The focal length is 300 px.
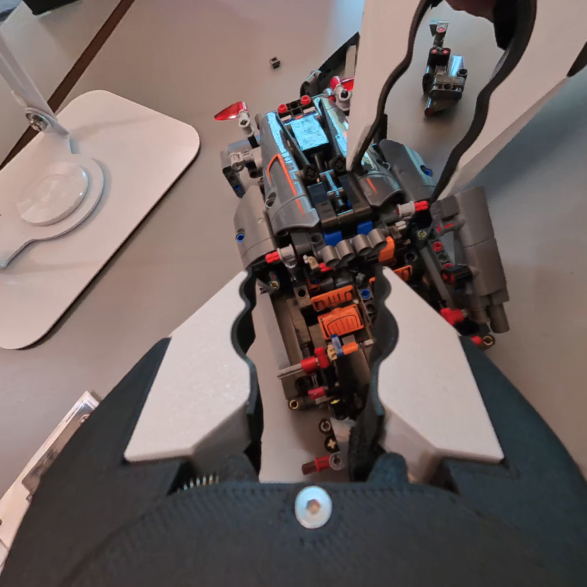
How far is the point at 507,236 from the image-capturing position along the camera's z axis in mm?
183

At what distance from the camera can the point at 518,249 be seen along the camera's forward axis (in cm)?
17.9

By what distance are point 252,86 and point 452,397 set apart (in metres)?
0.312

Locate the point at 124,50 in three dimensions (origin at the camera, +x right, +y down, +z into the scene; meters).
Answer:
(-0.178, -0.260, 0.343)

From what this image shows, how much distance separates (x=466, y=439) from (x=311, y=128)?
6.74 inches

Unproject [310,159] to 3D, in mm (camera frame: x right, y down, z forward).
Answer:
(11, -76, 171)

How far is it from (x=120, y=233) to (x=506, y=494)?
0.276m

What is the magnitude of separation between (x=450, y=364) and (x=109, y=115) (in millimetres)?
364

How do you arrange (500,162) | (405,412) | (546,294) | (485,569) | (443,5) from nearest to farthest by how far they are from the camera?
(485,569) < (405,412) < (546,294) < (500,162) < (443,5)

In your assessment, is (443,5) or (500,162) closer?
(500,162)

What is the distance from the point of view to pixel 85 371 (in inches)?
8.43

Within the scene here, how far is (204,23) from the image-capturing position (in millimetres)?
331

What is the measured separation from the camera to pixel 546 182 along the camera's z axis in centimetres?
19.0

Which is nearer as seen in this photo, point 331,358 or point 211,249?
point 331,358

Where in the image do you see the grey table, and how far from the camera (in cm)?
(575, 253), 17.0 cm

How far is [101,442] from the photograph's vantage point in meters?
0.065

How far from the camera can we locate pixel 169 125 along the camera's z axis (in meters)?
0.282

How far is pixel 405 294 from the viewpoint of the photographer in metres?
0.107

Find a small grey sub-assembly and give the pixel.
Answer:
(443,76)
